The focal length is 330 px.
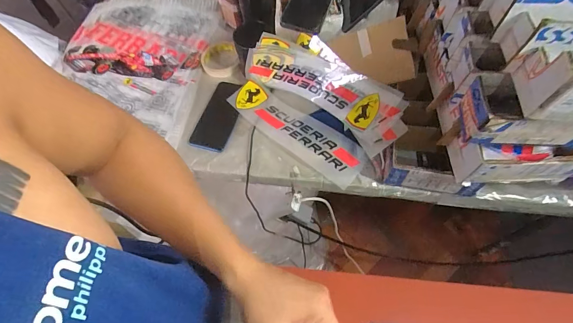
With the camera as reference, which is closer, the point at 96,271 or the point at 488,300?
the point at 96,271

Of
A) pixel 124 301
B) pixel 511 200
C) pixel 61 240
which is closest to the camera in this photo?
pixel 61 240

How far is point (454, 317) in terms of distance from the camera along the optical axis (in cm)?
38.5

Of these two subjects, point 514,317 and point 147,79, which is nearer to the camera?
point 514,317

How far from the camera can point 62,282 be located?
175 millimetres

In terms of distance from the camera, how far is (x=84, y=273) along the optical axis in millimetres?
188

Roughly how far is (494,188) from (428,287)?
29.6 centimetres

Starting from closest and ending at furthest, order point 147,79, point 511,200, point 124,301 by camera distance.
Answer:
point 124,301, point 511,200, point 147,79

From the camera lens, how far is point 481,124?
1.348 feet

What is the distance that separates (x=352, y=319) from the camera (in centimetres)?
39.0

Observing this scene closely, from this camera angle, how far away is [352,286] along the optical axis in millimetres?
406

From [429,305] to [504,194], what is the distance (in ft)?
1.071

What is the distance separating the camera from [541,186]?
0.582m

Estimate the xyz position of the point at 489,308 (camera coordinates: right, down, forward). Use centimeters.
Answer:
(24.1, 17.4, 38.7)

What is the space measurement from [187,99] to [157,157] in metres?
0.427

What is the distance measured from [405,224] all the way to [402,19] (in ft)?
3.428

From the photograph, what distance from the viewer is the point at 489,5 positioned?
1.462 feet

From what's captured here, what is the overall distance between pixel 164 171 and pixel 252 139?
0.342m

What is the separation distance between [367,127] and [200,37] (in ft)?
1.640

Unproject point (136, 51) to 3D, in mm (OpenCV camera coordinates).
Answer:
(-372, -273, 814)

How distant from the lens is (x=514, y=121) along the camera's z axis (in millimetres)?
394

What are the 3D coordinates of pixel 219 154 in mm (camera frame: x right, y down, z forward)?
(-138, -14, 676)

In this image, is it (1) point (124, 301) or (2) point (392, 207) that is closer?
(1) point (124, 301)
